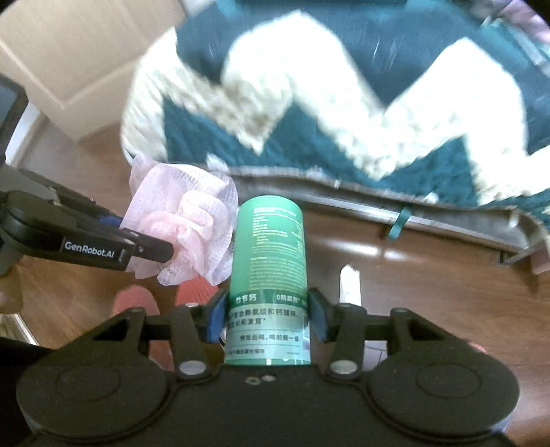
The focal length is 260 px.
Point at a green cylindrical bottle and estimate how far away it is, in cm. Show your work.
Location: (268, 261)
Edge pixels: (230, 280), (307, 280)
Size in the image = 307 - 230 = 77 px
Real size ≈ 4.0 cm
Depth = focal length * real size / size in the image = 260 * 4.0 / 77 = 13.5 cm
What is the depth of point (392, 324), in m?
0.08
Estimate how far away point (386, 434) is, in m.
0.03
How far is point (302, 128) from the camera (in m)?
0.21
